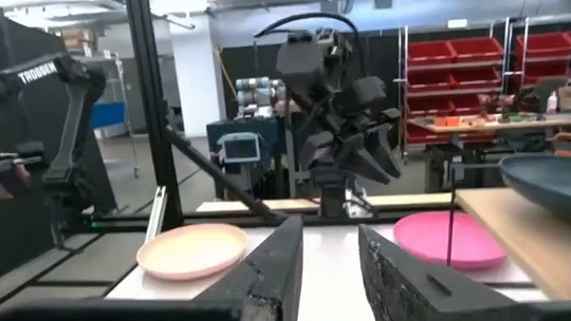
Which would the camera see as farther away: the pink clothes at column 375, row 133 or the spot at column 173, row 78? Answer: No pink clothes in view, so I can't say.
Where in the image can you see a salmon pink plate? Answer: column 191, row 249
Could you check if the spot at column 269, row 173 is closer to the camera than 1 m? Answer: No.
